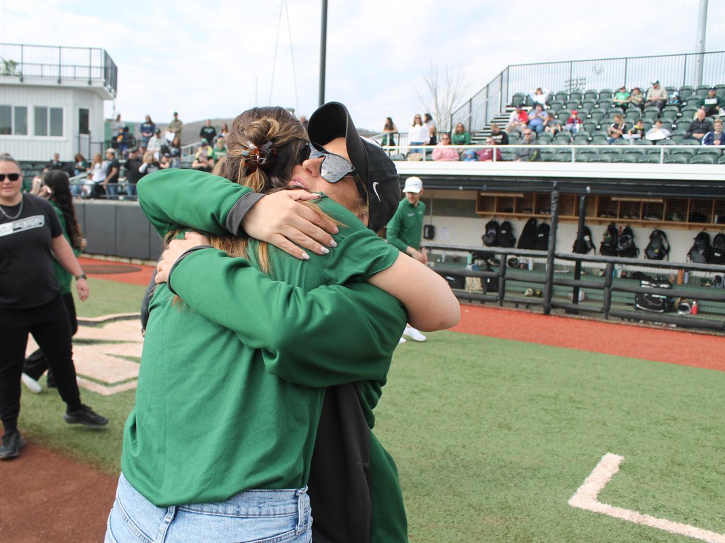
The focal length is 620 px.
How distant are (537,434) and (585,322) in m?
5.79

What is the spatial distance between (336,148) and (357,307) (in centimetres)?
50

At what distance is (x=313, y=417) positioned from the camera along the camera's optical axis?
1.25m

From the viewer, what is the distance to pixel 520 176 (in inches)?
530

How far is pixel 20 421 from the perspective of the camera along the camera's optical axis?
4.68 m

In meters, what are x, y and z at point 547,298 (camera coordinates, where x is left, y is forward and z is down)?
(-3.13, 10.58, 0.46)

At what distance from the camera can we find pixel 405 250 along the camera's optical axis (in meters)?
7.41

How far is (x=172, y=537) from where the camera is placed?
3.87ft

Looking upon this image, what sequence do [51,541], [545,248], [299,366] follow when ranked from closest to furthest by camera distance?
[299,366] → [51,541] → [545,248]

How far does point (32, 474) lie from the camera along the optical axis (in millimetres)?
3860

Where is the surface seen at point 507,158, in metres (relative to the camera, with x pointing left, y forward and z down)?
(-3.41, 14.68, -2.67)

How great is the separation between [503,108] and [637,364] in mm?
15173

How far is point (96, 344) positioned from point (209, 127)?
48.5 ft

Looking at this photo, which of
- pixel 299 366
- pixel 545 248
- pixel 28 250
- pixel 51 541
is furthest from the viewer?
pixel 545 248

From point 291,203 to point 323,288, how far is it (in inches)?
7.4

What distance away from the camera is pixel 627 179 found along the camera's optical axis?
12061 mm

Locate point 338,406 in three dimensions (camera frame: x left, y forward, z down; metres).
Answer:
(0.05, 1.34, 0.29)

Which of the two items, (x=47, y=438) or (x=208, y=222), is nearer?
(x=208, y=222)

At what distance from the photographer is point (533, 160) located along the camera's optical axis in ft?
45.7

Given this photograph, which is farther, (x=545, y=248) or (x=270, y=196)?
(x=545, y=248)

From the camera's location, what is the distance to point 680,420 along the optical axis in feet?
16.8

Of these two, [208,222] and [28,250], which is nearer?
[208,222]

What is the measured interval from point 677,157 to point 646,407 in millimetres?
8799
